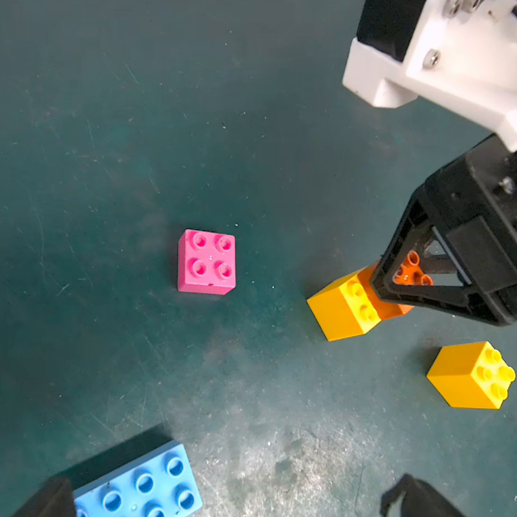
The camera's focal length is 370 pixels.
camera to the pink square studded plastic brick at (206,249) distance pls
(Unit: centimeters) 22.0 centimetres
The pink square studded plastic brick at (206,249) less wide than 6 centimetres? Yes
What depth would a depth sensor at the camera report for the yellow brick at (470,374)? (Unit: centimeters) 25.2 centimetres
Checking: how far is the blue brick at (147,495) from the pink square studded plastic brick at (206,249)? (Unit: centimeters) 12.3 centimetres
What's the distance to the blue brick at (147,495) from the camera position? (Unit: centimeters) 17.6 centimetres
